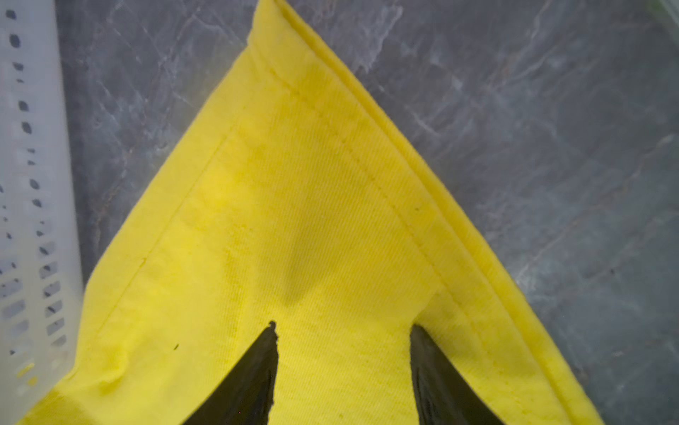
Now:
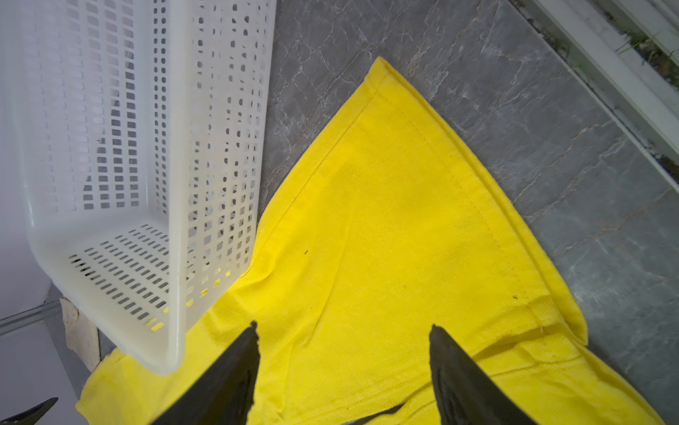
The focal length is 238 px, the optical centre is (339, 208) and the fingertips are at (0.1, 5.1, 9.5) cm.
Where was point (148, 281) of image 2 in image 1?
out of view
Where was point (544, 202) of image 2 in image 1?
[578, 274]
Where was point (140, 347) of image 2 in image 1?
out of view
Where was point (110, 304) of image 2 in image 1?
out of view
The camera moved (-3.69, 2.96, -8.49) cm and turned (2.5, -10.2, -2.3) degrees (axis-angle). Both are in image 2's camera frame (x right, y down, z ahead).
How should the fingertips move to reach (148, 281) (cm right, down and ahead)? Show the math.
Match in image 1: out of view, so can't triangulate
Depth ≈ 23.8 cm
Right of the camera ≈ -19.2 cm
Down from the camera ≈ 6.8 cm
Offset = (right, down, depth) - fingertips = (-19.2, 6.8, 23.8) - (0.1, 5.1, 9.5) = (-19.3, 1.7, 14.3) cm
Is that point where the fingertips would close? no
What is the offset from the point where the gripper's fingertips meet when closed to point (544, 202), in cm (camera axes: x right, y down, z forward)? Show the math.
Match in image 1: (578, 274)
Lens distortion: small
Corrected for the turn = (578, 274) rotated by (-2.5, 10.2, 2.3) degrees = (684, 316)
Disparity in x = 684 - 544 = 140 px
Pixels from centre = 684 - 339 = 345 px
Depth = (focal length × move right - pixels from centre × move ahead) / disparity = (238 × (-3.69) - 345 × (-8.49)) / 140 = (-878.22 - (-2929.05)) / 140 = 2050.83 / 140 = 14.6 cm
Right of the camera = (x - centre x) × depth / focal length = (544 - 339) × 14.6 / 238 = 12.6 cm
Down from the camera = (y - centre y) × depth / focal length = (202 - 208) × 14.6 / 238 = -0.4 cm
Offset = (right, down, depth) - fingertips = (12.6, -0.4, 14.6) - (0.1, 5.1, 9.5) = (12.5, -5.5, 5.1) cm
Is that point where the fingertips would close? no
